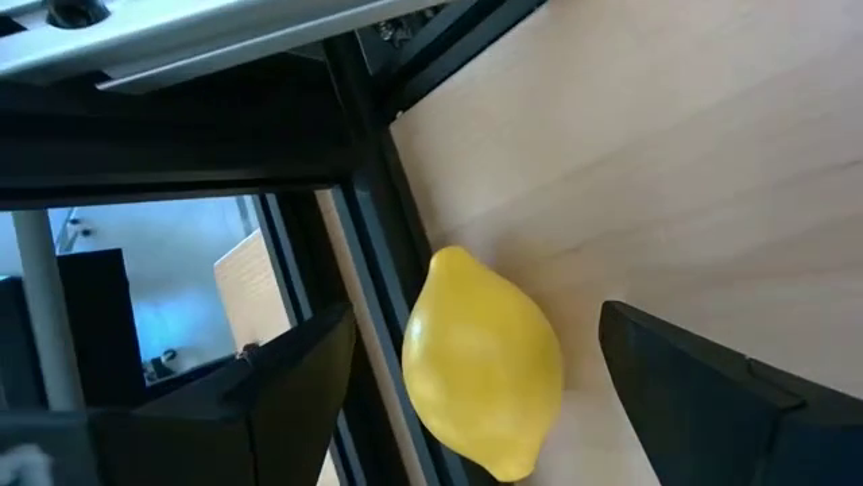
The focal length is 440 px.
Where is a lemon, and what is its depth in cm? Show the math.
Location: (482, 363)
Opposite edges: (435, 436), (527, 294)
Size in the image = sqrt((527 - 435)^2 + (436 - 294)^2) = 169 px
Physical size: about 4.7 cm
Distance from the camera = focal length * physical size / size in the image = 440 * 4.7 / 169 = 12.2 cm
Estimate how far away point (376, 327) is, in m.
0.163
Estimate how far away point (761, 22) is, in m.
0.084
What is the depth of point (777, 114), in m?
0.085
